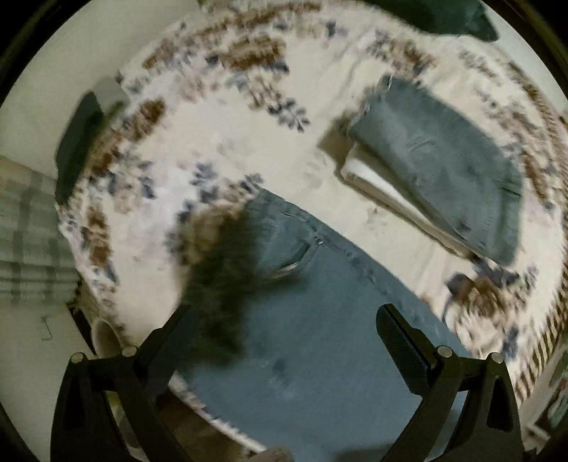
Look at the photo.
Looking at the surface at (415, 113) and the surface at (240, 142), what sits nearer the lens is the surface at (415, 113).
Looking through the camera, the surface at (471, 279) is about 255 mm away.
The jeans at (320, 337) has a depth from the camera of 275 mm.
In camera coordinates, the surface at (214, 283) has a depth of 308 mm.
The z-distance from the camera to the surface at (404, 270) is 277 mm.
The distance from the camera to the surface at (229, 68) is 364 mm.
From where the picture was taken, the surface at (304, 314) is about 284 mm away.
